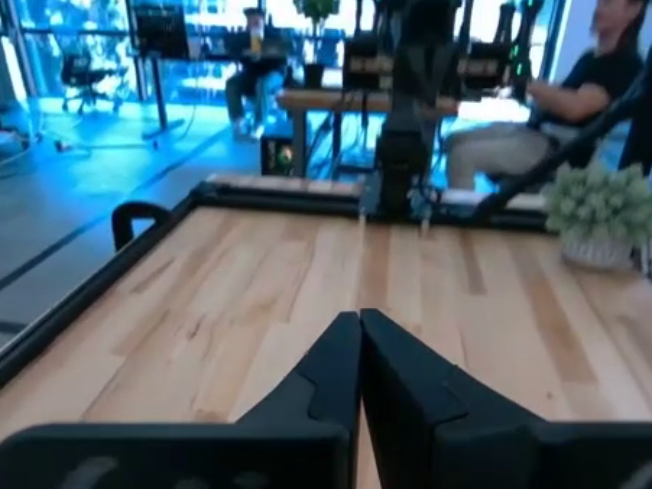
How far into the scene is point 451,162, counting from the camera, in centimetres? Estimated at 218 cm.
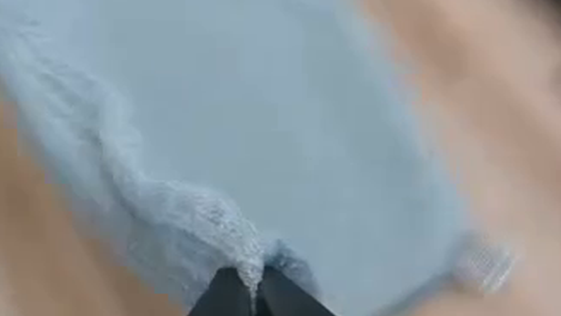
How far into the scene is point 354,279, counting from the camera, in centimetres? Estimated at 32 cm.
